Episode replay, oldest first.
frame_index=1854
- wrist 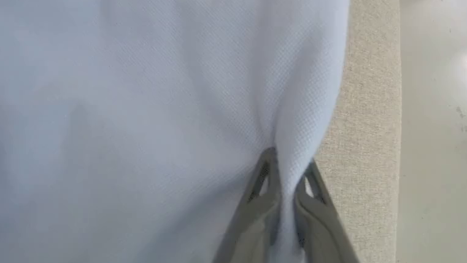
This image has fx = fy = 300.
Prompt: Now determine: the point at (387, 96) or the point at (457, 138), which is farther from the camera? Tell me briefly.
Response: The more distant is the point at (457, 138).

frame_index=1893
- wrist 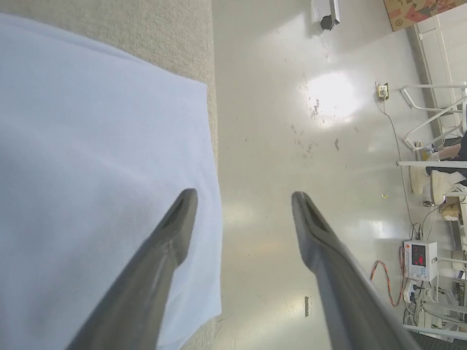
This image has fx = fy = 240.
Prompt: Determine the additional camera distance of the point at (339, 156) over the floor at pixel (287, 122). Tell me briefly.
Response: I'd say 240 mm.

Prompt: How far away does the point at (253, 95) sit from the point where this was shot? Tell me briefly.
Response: About 836 mm from the camera.

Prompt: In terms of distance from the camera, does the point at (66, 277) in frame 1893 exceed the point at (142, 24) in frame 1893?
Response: No

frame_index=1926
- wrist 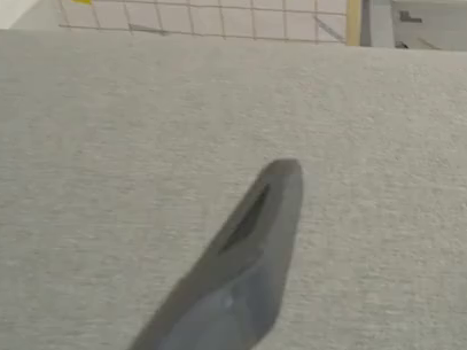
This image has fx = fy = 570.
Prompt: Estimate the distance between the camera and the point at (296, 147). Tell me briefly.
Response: It's 290 mm away.

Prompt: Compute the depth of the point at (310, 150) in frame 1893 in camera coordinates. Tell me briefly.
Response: Maybe 1023 mm.

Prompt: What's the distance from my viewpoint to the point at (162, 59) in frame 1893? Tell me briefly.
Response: Approximately 180 mm.

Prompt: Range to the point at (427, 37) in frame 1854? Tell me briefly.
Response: 826 mm from the camera.

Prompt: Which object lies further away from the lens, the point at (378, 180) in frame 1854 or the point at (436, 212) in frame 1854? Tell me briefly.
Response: The point at (436, 212) in frame 1854 is farther.

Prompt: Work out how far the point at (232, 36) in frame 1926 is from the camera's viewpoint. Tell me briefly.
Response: About 942 mm from the camera.

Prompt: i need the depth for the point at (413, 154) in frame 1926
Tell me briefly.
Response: Estimated at 278 mm.

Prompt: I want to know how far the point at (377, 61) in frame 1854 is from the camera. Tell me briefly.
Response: It's roughly 258 mm from the lens.

